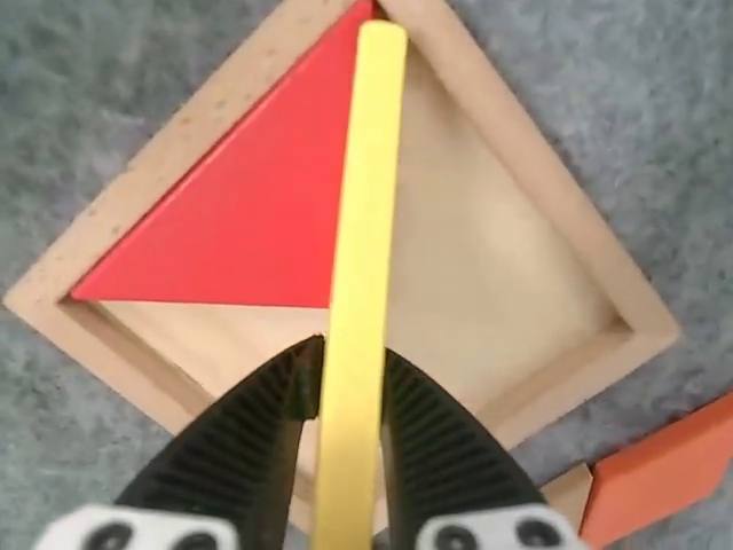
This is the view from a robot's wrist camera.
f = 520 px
Query: Going by depth from the camera, is the point at (97, 440) the nearer one relative to the tray at pixel (538, 202)? True or false?
Result: False
Query: What's the distance from my viewpoint to the point at (710, 187)? Tell me briefly.
Result: Its depth is about 12.4 cm.
Query: Compare the depth of the point at (641, 272) and the point at (150, 478). Which is farther? Tell me briefly.
Result: The point at (641, 272) is more distant.
